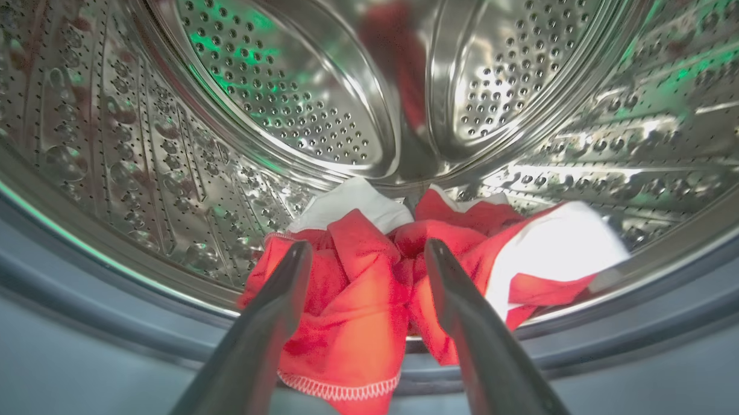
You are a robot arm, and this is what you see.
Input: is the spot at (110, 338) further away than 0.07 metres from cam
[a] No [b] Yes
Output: [b]
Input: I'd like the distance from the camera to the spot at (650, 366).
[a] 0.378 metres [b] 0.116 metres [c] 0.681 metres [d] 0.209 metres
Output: [b]
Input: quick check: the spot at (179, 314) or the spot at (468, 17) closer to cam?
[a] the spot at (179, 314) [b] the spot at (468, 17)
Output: [a]
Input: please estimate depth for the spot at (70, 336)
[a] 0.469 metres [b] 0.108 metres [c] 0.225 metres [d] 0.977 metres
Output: [b]
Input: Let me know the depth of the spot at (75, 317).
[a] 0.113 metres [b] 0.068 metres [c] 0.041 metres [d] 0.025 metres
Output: [a]
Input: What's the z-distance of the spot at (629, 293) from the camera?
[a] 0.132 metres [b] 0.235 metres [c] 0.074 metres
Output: [a]
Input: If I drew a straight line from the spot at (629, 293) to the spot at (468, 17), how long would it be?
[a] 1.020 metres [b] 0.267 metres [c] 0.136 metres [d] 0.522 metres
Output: [b]
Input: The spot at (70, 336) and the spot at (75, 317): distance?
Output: 0.008 metres
